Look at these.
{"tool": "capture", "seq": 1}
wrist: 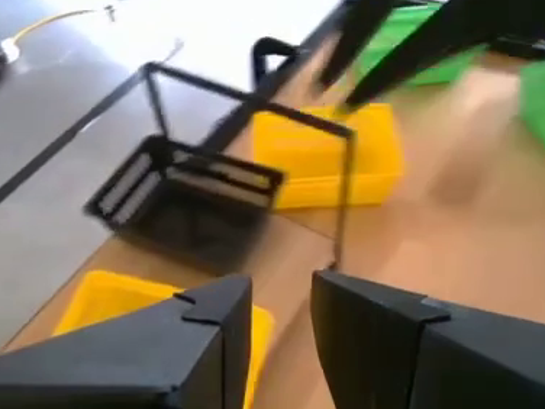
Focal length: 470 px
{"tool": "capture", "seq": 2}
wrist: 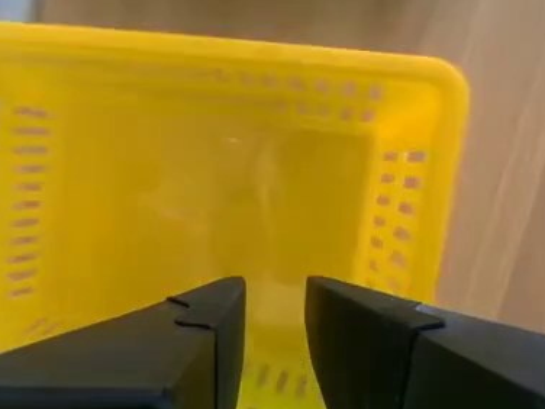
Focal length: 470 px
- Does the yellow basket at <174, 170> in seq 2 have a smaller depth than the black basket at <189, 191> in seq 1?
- Yes
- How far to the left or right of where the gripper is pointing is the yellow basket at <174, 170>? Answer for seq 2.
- Left 3.7 cm
